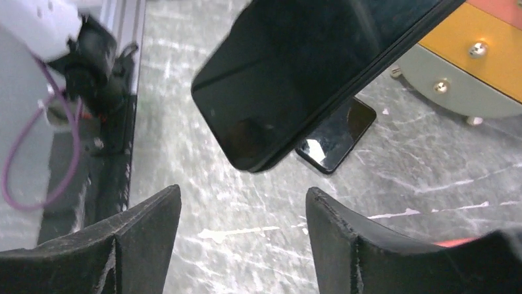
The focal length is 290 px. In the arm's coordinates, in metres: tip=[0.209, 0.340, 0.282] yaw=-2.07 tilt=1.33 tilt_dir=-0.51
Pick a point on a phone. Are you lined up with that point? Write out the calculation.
Phone: pixel (324, 148)
Where the gripper would land, going straight down: (247, 259)
Offset right in the image ≈ 0.120 m
Offset up in the image ≈ 0.166 m
Image right, in the arm's axes = (cos(yaw), sin(yaw)) = (cos(-2.07), sin(-2.07)) = (-0.479, -0.878)
Image up, in the arm's axes = (-sin(yaw), cos(yaw)) = (0.878, -0.479)
Move = offset right × image right + offset up × image up = 0.120 × (-0.479, -0.878) + 0.166 × (0.878, -0.479) = (0.088, -0.185) m
Goal = tip + move = (0.209, 0.340) + (0.088, -0.185) = (0.297, 0.155) m
Distance to move = √(0.088² + (-0.185)²) = 0.205 m
Lined up (within 0.02 m)? 0.205 ≥ 0.02, so no
